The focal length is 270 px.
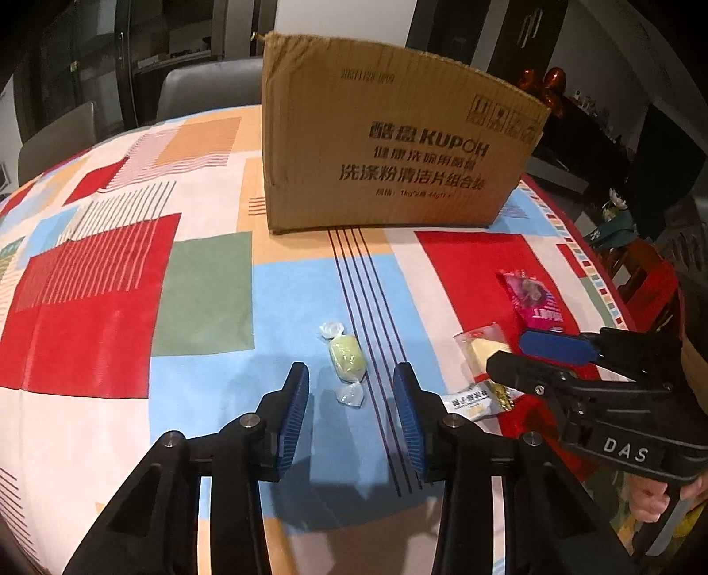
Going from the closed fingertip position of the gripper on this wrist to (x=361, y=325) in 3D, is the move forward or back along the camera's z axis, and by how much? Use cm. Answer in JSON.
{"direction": "forward", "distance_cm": 4.6}

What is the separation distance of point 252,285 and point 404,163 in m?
0.140

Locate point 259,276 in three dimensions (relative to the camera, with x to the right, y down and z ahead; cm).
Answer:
(-6.5, -1.8, 18.6)

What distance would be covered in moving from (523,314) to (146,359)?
0.277 metres

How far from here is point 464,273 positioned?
0.221m

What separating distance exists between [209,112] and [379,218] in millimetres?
453

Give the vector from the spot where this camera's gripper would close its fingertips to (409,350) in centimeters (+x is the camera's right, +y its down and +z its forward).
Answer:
(3.8, -0.3, 4.0)

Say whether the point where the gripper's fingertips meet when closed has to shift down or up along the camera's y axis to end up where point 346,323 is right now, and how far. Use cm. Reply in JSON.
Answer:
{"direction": "up", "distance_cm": 2.0}

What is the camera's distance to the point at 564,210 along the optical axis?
7.003 feet

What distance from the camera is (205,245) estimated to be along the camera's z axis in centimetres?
19.5

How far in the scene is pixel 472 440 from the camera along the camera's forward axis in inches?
2.69

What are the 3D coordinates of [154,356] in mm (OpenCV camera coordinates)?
(-125, 35, 138)

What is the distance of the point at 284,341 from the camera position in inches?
6.36

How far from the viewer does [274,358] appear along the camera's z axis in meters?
0.154

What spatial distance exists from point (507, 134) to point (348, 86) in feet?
0.447

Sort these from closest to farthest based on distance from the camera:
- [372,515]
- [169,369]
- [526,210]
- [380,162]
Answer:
[372,515]
[169,369]
[380,162]
[526,210]

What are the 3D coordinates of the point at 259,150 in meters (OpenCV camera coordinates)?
(-0.118, -0.194, 0.298)

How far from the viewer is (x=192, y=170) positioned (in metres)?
0.258

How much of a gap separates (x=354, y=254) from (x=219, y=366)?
12.8 cm

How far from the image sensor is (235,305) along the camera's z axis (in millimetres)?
170

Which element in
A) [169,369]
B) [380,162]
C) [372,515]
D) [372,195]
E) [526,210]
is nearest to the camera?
[372,515]

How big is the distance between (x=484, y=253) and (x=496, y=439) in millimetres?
213

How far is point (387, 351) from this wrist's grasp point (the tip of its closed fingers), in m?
0.044

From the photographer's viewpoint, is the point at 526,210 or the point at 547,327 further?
the point at 526,210

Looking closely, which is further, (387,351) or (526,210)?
(526,210)

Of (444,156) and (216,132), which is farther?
(216,132)

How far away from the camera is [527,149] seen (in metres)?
0.178
